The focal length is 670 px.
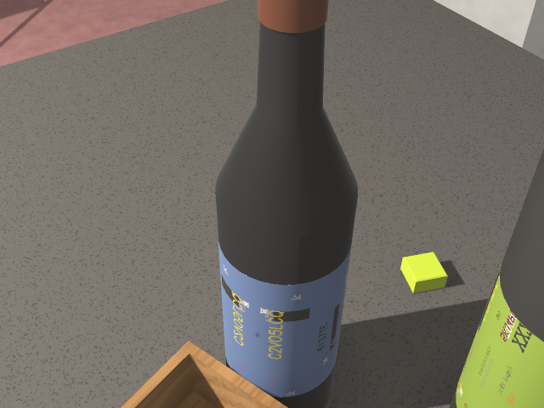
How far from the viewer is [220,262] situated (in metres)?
0.382

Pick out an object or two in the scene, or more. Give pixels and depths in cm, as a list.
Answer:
- bottle (286,218): 32.4 cm

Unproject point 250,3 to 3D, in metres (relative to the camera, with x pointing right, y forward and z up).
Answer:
(-0.030, 0.916, 0.275)

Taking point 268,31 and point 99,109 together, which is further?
point 99,109

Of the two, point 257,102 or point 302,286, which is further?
point 302,286

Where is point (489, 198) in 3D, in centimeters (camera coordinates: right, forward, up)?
(20.5, 62.8, 0.5)

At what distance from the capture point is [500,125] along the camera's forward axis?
714 millimetres

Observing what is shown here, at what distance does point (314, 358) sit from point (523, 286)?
13.9 cm

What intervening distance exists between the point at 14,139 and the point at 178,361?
1.199 feet

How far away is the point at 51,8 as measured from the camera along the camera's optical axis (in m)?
2.321

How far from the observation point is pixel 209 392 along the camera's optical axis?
454 millimetres

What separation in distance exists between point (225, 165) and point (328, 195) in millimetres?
57

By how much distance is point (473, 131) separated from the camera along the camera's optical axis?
27.80 inches

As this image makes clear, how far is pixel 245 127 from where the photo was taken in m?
0.329

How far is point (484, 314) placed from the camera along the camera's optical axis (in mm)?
375

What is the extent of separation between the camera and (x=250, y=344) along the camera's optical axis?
1.303 feet

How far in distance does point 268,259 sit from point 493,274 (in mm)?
289

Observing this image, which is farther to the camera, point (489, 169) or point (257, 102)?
point (489, 169)
